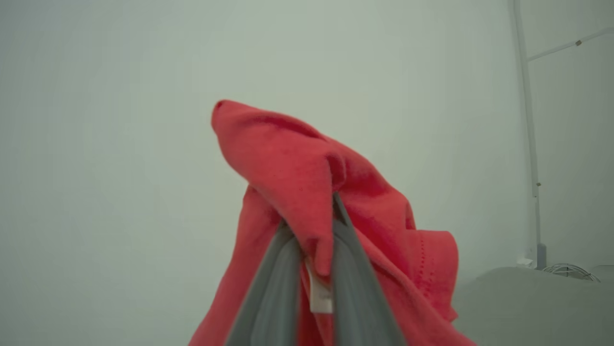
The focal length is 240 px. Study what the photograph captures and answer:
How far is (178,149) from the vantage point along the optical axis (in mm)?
458

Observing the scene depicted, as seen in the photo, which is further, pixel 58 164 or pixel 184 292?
pixel 184 292

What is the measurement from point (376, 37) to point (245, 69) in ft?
1.257

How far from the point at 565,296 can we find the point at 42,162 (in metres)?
1.127

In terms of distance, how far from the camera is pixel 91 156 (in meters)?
0.402

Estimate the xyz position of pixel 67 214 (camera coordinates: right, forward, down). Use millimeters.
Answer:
(-418, 397, 76)

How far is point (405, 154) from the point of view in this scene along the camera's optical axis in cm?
70.2

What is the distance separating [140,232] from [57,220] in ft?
0.428

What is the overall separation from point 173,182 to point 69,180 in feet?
0.540

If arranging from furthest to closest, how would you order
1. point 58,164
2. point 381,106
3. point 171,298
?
point 381,106 → point 171,298 → point 58,164

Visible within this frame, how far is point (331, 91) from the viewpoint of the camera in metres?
0.583

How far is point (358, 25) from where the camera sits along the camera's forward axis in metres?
0.618

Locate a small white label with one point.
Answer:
(320,293)

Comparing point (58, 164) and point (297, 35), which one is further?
point (297, 35)

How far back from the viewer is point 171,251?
0.465 m

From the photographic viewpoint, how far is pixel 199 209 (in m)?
0.481

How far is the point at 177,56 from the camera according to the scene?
446 mm

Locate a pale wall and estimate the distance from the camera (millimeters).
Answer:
[96,144], 405 millimeters

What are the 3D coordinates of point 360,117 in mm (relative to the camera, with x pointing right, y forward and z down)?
(141, 625, -143)
